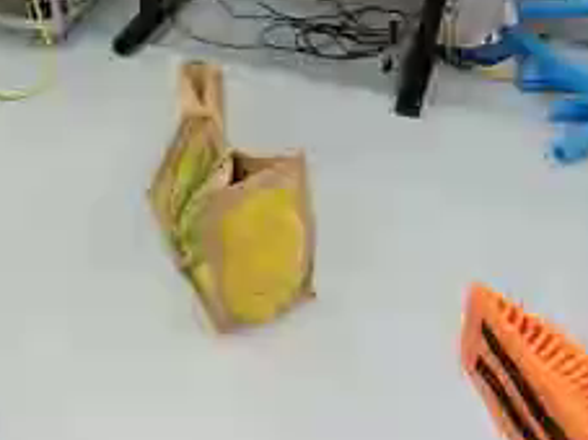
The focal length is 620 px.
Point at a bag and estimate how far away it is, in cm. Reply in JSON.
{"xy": [234, 210], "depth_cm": 105.9}
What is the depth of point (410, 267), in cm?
130.5
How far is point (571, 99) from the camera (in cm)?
168.8
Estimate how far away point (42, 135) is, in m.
1.642
